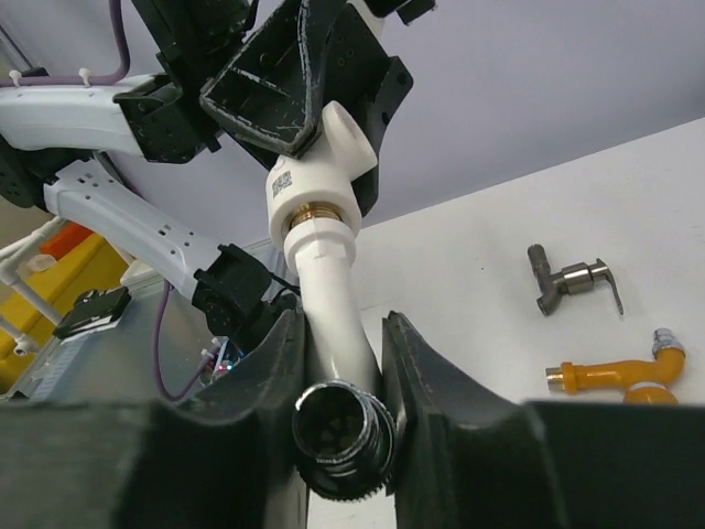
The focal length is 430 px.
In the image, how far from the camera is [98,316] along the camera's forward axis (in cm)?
80.3

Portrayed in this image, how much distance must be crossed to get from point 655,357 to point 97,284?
2.509 meters

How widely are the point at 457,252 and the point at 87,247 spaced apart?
2405 mm

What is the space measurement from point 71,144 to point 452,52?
0.527 m

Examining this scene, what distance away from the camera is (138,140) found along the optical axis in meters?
0.352

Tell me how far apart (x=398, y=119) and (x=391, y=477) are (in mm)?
680

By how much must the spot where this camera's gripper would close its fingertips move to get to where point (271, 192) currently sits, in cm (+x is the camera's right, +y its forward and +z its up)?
(-3.1, 2.0, 4.8)

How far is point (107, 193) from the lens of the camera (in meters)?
0.469

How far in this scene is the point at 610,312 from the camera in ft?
1.405

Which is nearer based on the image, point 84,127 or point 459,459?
point 459,459

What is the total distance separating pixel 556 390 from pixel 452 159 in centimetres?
47.4

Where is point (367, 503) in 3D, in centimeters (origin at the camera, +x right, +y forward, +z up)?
(1.2, 37.5, -20.5)

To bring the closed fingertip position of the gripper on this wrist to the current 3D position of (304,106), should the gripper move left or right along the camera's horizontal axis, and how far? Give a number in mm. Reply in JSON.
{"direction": "left", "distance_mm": 19}

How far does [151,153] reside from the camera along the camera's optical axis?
0.357m

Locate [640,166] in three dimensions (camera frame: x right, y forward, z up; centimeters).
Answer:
(39.6, 58.7, 14.2)

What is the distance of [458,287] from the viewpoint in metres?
0.540

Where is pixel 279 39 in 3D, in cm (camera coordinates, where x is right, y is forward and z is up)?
(-3.8, 21.7, 11.7)

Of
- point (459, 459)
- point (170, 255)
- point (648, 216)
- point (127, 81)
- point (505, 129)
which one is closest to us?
point (459, 459)

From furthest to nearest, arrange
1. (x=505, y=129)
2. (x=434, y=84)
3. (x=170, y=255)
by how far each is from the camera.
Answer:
(x=505, y=129)
(x=434, y=84)
(x=170, y=255)

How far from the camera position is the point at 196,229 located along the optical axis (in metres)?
0.837

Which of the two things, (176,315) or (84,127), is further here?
(176,315)

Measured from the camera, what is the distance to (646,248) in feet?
1.552

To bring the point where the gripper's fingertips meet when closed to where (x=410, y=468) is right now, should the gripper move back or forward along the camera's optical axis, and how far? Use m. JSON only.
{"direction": "back", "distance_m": 0.079}

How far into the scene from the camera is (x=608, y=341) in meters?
0.405

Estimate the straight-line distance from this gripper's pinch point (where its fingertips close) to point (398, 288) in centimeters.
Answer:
43.9

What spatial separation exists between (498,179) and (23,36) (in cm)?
80.9

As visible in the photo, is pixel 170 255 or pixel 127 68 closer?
pixel 127 68
